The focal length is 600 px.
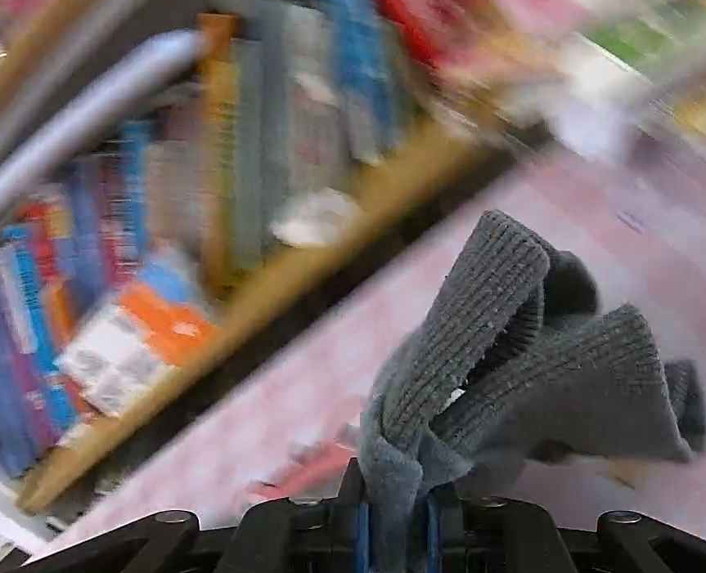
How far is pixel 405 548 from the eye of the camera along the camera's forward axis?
113 millimetres

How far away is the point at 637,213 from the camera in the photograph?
32.3cm

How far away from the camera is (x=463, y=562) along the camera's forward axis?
89 millimetres

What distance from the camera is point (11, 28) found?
0.42 m

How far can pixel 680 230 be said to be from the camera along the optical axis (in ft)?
0.96

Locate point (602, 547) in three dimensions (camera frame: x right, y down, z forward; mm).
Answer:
(38, 39, 82)

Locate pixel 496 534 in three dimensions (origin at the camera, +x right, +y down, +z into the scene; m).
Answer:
(0.023, 0.040, 0.092)

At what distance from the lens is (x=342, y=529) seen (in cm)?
9.0

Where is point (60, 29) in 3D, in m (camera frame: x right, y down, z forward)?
(-0.263, -0.233, 0.470)

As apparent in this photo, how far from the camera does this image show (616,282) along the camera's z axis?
29.8 centimetres

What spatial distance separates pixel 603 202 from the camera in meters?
0.35

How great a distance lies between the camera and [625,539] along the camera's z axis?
0.250 feet
